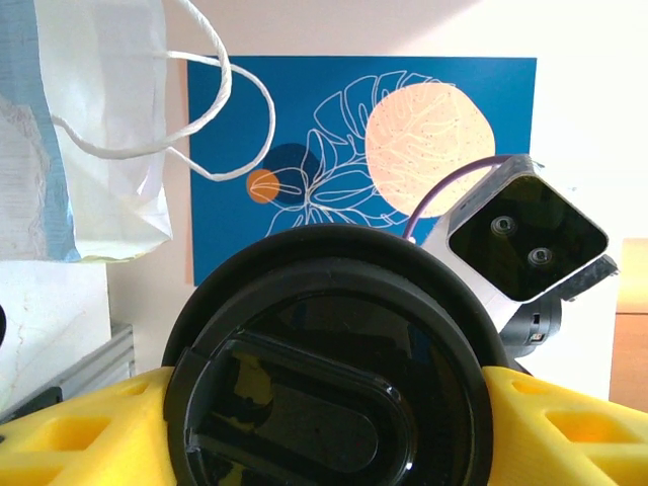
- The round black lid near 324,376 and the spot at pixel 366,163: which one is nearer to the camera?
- The round black lid near 324,376
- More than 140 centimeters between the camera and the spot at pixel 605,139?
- No
